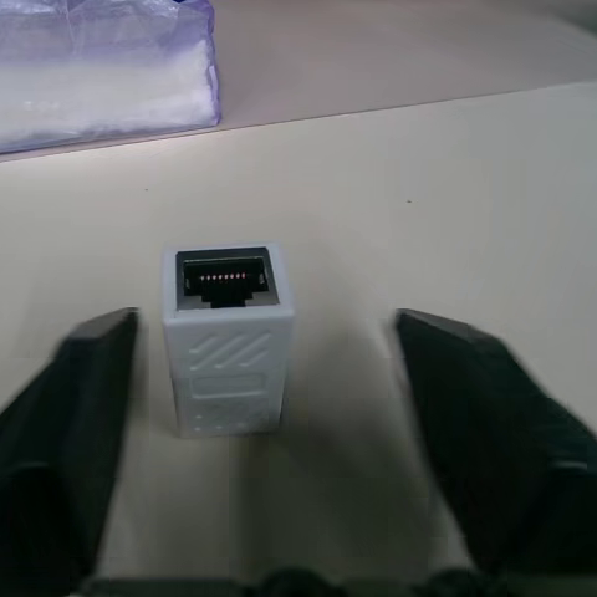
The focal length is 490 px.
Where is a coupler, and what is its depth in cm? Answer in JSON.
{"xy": [230, 337], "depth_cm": 8.0}
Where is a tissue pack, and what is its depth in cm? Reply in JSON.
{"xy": [60, 70], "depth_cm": 15.2}
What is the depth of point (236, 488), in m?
0.087
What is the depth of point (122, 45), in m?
0.150
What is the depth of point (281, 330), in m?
0.082
